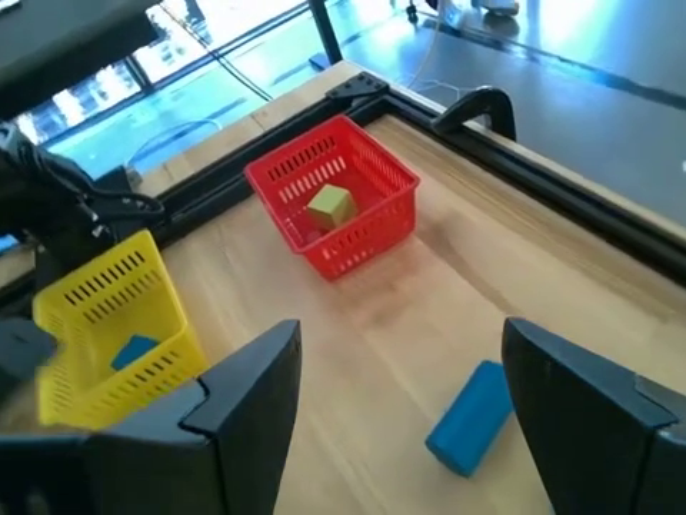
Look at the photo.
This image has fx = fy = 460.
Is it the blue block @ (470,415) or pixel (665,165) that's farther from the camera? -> Pixel (665,165).
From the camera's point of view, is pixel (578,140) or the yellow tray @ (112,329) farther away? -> Pixel (578,140).
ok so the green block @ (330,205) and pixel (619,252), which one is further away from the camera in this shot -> The green block @ (330,205).
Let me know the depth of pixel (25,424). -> About 40.2 cm.
